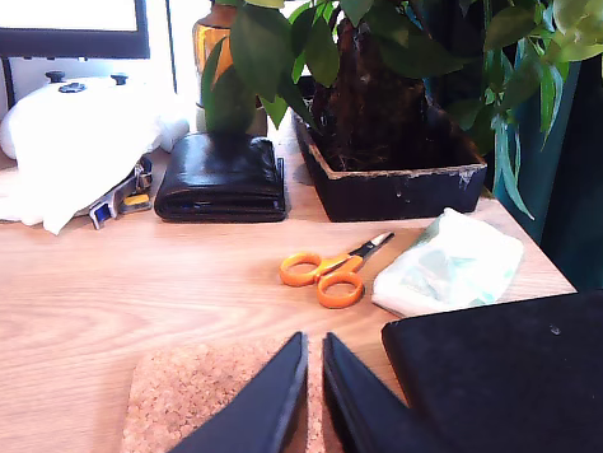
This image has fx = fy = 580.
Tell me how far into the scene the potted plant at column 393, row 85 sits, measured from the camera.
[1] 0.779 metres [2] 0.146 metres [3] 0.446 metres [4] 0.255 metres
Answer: 3
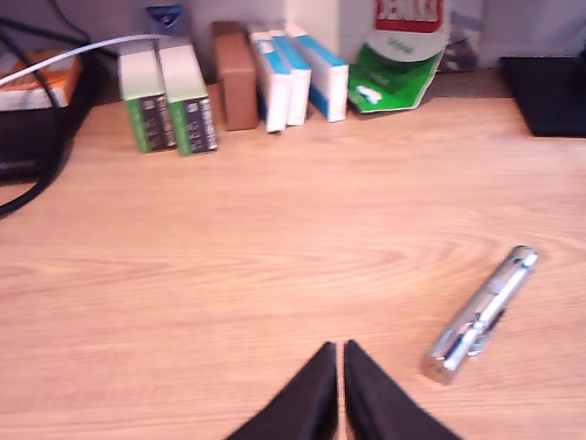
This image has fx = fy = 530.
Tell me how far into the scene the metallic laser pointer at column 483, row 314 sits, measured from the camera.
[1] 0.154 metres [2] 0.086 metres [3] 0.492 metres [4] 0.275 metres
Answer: 4
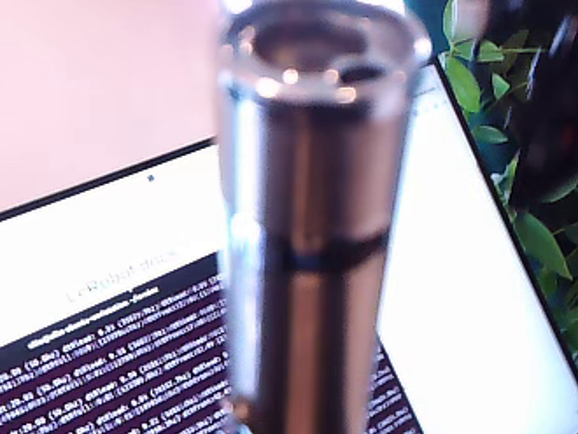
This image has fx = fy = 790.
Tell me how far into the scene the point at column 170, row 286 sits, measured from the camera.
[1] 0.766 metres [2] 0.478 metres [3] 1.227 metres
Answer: 2
